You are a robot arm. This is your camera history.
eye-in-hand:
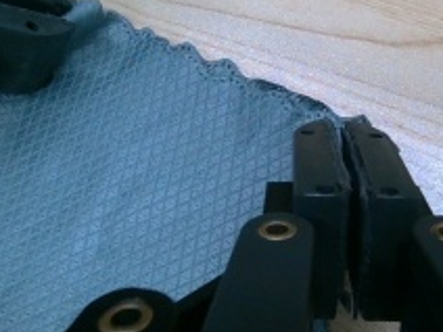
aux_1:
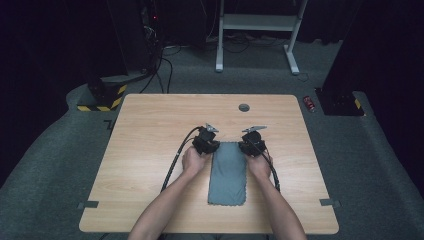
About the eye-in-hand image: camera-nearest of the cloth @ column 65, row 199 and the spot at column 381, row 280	the spot at column 381, row 280
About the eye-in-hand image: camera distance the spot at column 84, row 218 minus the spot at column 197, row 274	22 mm
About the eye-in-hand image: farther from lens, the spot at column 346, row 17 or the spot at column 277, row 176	the spot at column 346, row 17
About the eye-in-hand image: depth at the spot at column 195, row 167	106 mm
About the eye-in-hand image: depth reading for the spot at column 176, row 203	109 mm
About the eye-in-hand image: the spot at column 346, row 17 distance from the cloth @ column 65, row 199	91 mm
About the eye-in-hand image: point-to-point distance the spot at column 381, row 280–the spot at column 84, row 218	77 mm
